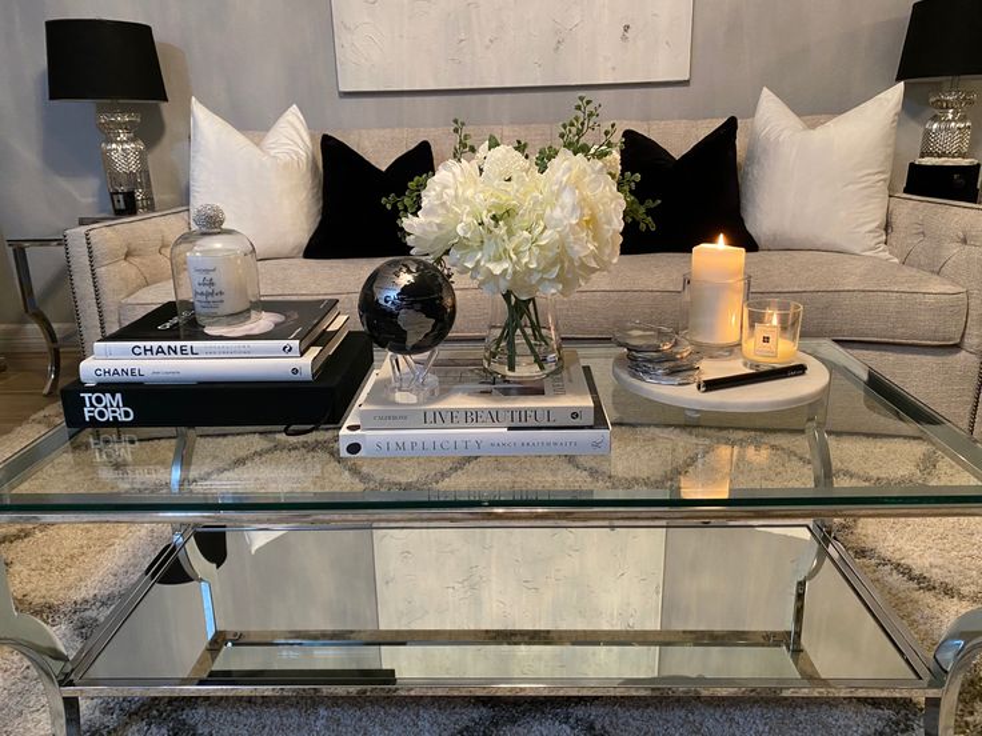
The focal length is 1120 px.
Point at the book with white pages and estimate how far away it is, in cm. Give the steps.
Pixel: (218, 366)
Endpoints: (79, 376), (338, 344)
Apparent size = √((338 − 79)² + (376 − 344)²) = 261 px
Real size ≈ 33.5 cm
Depth = focal length × real size / apparent size = 1120 × 33.5 / 261 = 143.8 cm
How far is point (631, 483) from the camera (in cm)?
128.3
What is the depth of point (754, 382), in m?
1.488
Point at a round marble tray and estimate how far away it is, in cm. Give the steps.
Pixel: (731, 395)
Endpoints: (614, 376), (825, 387)
Apparent size = √((825 − 614)² + (387 − 376)²) = 211 px
Real size ≈ 27.5 cm
Depth = focal length × real size / apparent size = 1120 × 27.5 / 211 = 146.0 cm
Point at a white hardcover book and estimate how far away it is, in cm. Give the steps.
Pixel: (474, 440)
Endpoints: (338, 443), (607, 435)
Apparent size = √((607 − 338)² + (443 − 435)²) = 269 px
Real size ≈ 32.3 cm
Depth = focal length × real size / apparent size = 1120 × 32.3 / 269 = 134.5 cm
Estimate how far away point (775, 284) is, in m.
2.162
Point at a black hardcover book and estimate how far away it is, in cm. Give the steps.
Pixel: (227, 399)
Endpoints: (67, 415), (363, 380)
Apparent size = √((363 − 67)² + (415 − 380)²) = 298 px
Real size ≈ 38.0 cm
Depth = focal length × real size / apparent size = 1120 × 38.0 / 298 = 142.8 cm
